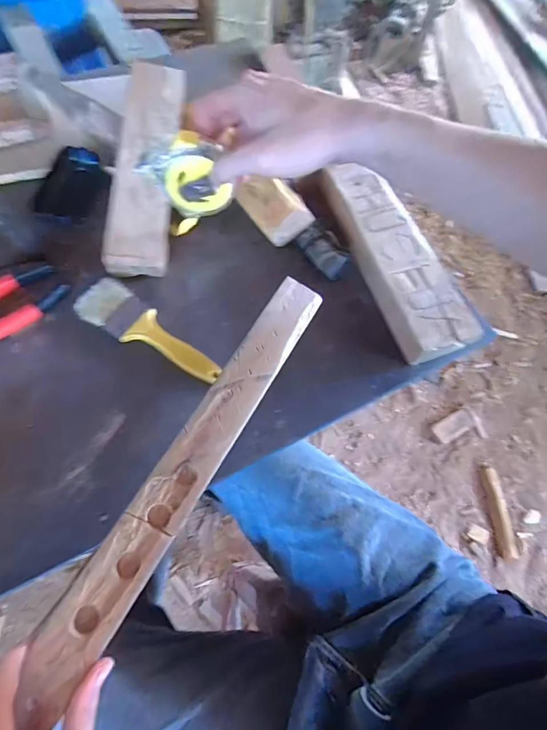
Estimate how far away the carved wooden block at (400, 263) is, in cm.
46.0
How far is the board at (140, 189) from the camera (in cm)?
45.4
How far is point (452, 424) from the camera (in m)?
1.147
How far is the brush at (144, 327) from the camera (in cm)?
40.8
